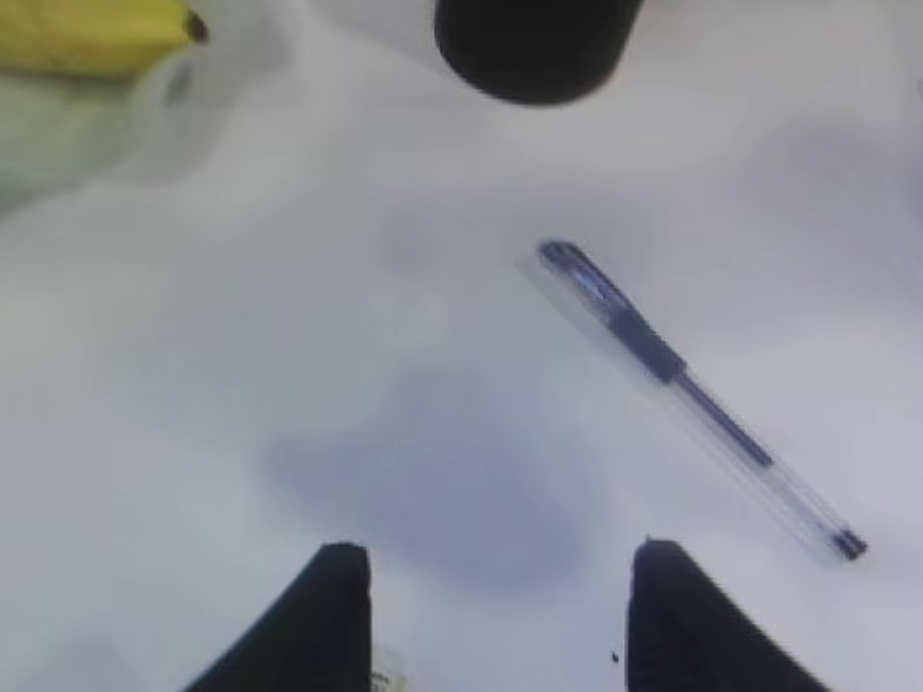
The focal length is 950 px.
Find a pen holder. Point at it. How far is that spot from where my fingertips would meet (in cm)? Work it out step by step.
Where the fingertips would meet: pixel (501, 611), depth ≈ 12.0 cm
Pen holder: pixel (541, 2), depth ≈ 34.1 cm
Forward = object depth - fingertip depth = 34.1 - 12.0 = 22.1 cm
Right of the fingertips ≈ 1.8 cm
Down from the fingertips ≈ -15.9 cm
Straight-line distance = √(forward² + right² + down²) = √(22.1² + 1.8² + (-15.9)²) = 27.3 cm
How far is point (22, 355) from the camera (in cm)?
30.5
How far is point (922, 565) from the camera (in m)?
0.317
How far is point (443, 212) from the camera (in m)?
0.354
